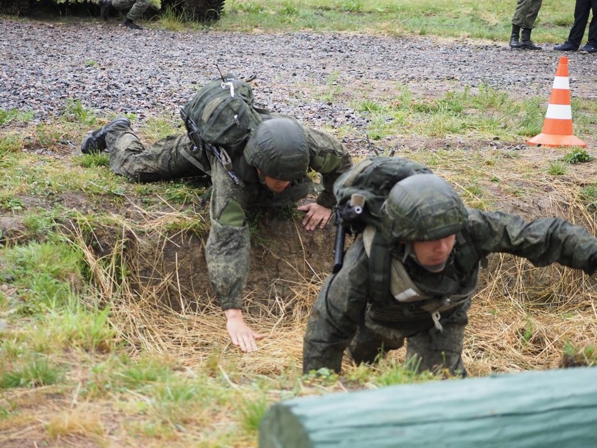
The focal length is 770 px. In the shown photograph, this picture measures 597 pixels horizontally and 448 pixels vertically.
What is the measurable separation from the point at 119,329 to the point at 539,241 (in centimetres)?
244

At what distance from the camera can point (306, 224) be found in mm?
5735

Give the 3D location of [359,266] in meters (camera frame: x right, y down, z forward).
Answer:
(0.31, 0.21, 3.89)

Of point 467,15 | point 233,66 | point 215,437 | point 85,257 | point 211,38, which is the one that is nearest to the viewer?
point 215,437

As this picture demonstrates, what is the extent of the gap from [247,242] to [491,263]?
6.74 ft

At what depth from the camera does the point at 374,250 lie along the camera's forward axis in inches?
148

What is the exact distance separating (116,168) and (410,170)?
305 centimetres

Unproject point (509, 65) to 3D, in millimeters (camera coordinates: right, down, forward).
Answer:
(3244, -2434, 11899)

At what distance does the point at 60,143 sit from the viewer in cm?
686

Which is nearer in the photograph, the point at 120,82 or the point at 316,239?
the point at 316,239

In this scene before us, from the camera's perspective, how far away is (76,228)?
5332 millimetres

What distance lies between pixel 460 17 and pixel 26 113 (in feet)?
40.5

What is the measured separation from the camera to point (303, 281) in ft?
19.0

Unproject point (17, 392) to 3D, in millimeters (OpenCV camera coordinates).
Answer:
(-1223, 731, 3360)

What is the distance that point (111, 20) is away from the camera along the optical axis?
1433cm

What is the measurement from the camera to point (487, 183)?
6306 mm

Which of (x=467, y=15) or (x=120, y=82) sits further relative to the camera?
(x=467, y=15)

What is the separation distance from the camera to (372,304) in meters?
4.12

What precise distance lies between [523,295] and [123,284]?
2944 millimetres

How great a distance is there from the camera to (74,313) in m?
4.35

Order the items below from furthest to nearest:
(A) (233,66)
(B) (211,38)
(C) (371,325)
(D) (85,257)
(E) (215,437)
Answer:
(B) (211,38)
(A) (233,66)
(D) (85,257)
(C) (371,325)
(E) (215,437)

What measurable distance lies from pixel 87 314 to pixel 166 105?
4.19 metres

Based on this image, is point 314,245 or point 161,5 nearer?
point 314,245
